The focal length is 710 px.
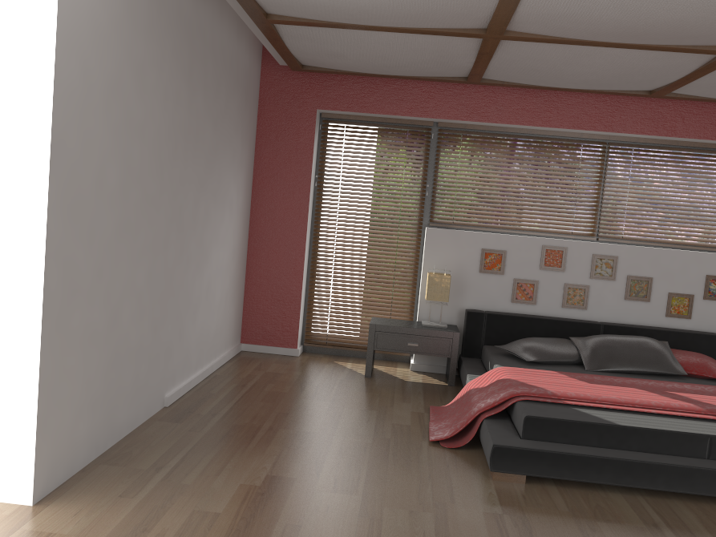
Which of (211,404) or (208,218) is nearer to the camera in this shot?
(211,404)

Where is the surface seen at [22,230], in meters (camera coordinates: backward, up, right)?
(-2.70, 0.14, -1.27)

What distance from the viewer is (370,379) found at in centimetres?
548

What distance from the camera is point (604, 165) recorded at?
19.7ft

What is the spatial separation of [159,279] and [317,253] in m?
2.38

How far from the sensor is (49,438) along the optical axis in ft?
9.38

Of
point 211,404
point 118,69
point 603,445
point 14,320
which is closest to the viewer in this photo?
point 14,320

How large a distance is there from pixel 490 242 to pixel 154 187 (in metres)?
3.00

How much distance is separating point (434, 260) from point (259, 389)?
187 cm

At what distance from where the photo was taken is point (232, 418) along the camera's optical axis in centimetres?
415

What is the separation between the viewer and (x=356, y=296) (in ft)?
20.4

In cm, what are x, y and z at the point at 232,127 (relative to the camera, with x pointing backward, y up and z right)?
(-525, 104, -92)

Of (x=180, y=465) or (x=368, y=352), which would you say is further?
(x=368, y=352)

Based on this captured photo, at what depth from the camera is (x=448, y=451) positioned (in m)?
3.90

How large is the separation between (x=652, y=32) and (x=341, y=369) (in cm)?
331

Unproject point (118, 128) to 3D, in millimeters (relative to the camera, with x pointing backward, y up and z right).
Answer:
(-3256, 639, -1095)

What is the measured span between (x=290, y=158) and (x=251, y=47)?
3.09 ft

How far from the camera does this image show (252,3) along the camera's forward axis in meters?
3.97

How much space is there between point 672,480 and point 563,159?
331 cm

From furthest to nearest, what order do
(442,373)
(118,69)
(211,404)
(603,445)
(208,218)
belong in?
(442,373)
(208,218)
(211,404)
(603,445)
(118,69)

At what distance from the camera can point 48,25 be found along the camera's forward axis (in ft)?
8.66

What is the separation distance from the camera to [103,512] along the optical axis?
9.08ft

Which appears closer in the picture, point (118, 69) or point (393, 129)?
point (118, 69)
